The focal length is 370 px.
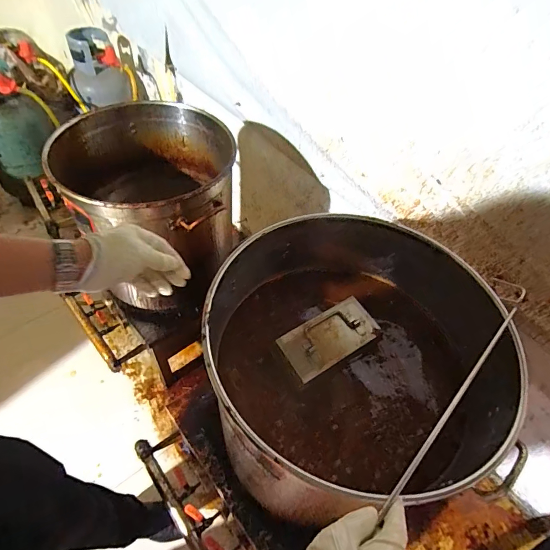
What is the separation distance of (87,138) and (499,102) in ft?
3.415

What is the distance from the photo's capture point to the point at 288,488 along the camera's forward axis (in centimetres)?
79.4

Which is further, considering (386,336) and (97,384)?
(97,384)

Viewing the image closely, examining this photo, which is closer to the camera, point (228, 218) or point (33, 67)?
point (228, 218)

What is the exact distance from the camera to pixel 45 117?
5.554 ft

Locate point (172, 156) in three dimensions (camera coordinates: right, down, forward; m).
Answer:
(-0.341, -0.394, 1.234)

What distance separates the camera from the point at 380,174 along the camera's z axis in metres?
1.020

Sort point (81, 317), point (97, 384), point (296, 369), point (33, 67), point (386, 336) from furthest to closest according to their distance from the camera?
point (33, 67)
point (97, 384)
point (81, 317)
point (386, 336)
point (296, 369)

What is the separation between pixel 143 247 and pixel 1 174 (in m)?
1.968

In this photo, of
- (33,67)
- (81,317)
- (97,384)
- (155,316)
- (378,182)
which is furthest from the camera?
(33,67)

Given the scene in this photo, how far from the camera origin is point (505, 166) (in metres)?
0.802

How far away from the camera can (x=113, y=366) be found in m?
1.188

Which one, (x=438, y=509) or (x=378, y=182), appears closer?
(x=378, y=182)

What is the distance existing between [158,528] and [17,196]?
6.087 feet

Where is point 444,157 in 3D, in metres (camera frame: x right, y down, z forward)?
(0.410, -0.284, 0.897)

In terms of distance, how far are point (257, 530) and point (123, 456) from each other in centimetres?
65.6

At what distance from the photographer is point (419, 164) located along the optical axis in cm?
94.7

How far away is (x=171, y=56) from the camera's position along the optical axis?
1.673 meters

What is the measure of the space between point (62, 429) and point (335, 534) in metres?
1.356

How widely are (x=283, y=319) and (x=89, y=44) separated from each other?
1758 millimetres

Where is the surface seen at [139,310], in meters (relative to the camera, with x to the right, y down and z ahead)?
(-0.418, 0.110, 1.143)

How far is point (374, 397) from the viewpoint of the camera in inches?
27.24

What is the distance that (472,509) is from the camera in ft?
4.299
